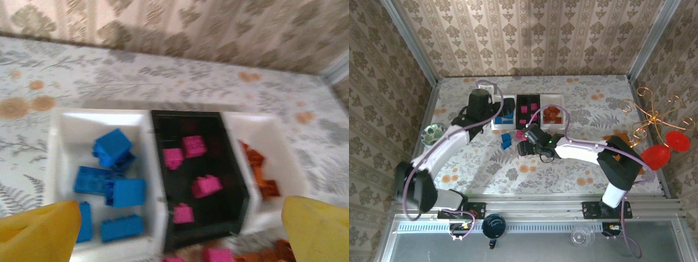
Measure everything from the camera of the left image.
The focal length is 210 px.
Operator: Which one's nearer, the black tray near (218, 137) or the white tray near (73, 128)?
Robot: The white tray is closer to the camera.
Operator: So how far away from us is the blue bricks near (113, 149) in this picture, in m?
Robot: Looks like 0.275 metres.
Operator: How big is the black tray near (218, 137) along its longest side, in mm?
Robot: About 180 millimetres.
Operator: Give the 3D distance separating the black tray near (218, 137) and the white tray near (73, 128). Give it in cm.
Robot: I'd say 21.1 centimetres.
